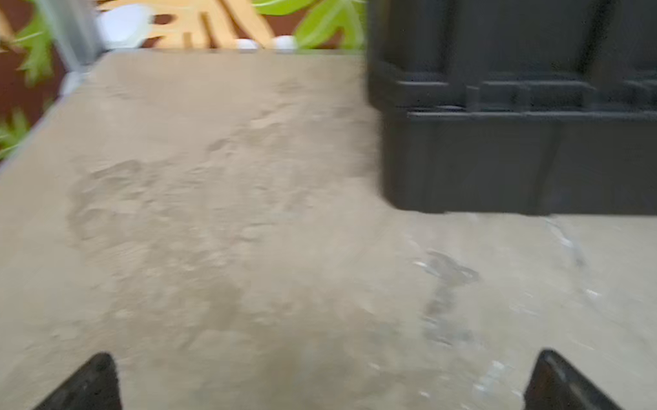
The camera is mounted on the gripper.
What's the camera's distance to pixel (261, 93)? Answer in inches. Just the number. 16.3
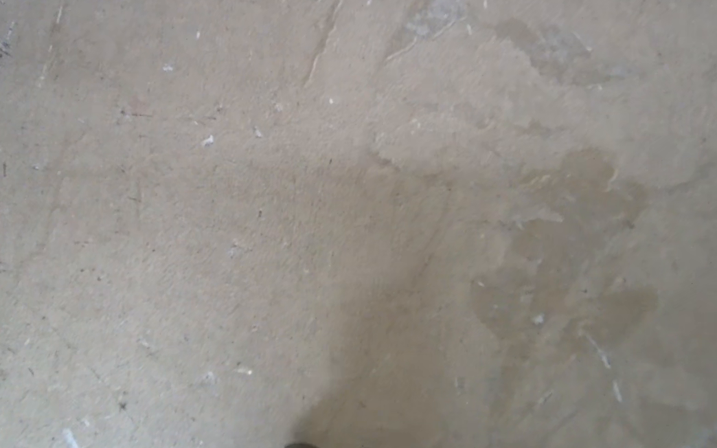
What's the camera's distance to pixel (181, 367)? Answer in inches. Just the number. 5.1
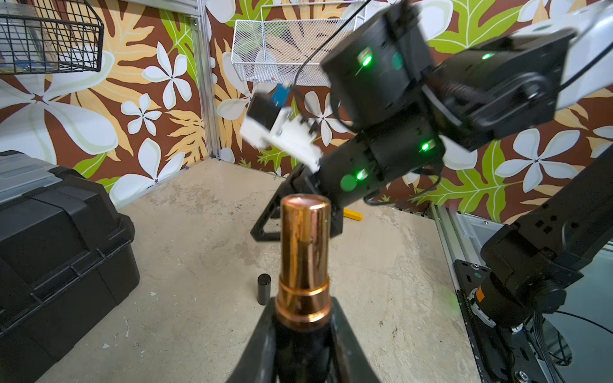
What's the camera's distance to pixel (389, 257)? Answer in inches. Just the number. 17.5
